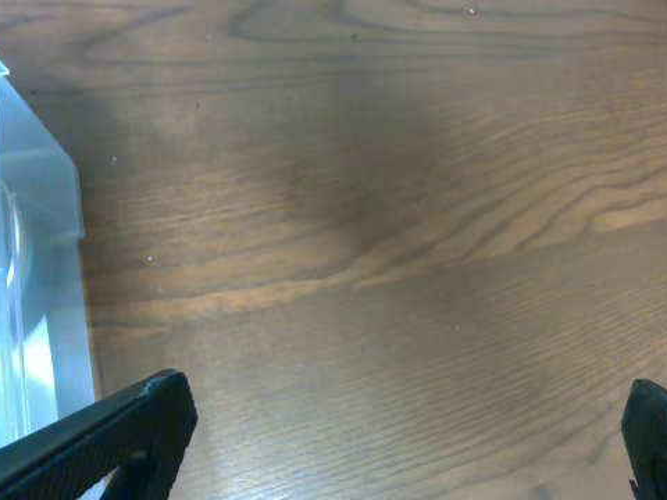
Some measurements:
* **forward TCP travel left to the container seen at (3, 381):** 77 mm
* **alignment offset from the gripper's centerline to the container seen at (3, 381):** 171 mm to the left, 60 mm down
